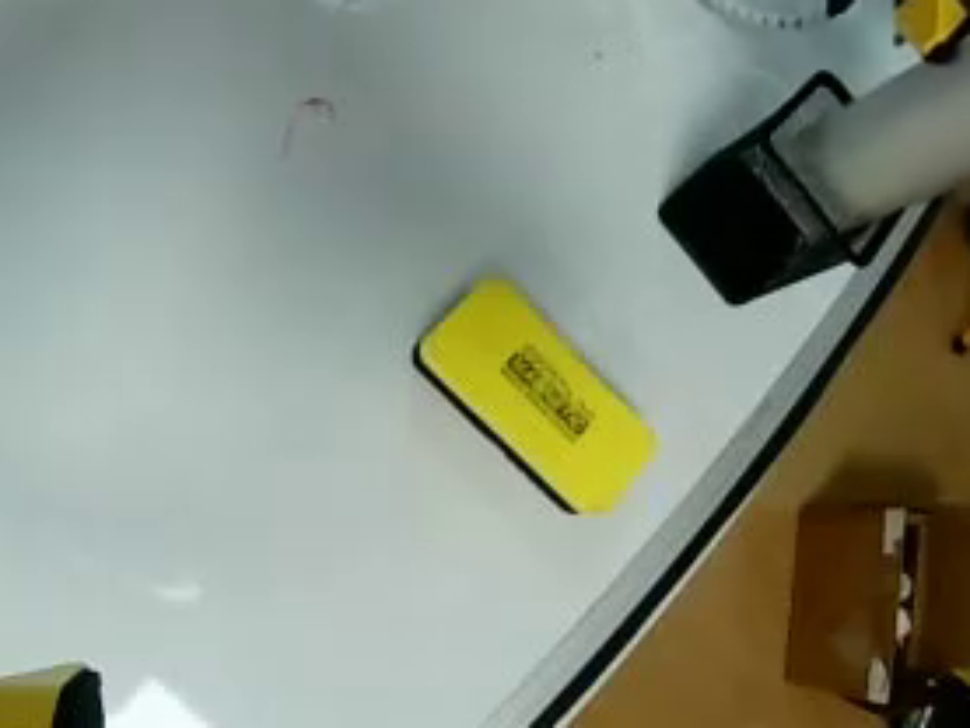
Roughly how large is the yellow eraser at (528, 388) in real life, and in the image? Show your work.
True size ≈ 10.7 cm
Opposite edges: (452, 312), (625, 485)
Apparent size = √((625 − 452)² + (485 − 312)²) = 245 px
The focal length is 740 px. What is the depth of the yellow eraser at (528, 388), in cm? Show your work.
Distance = focal length × true size / apparent size = 740 × 10.7 / 245 = 32.3 cm
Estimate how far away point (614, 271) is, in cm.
37.1
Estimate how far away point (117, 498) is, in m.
0.270
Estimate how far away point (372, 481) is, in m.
0.310
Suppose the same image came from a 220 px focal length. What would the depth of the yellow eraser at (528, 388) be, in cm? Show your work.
Distance = focal length × true size / apparent size = 220 × 10.7 / 245 = 9.6 cm
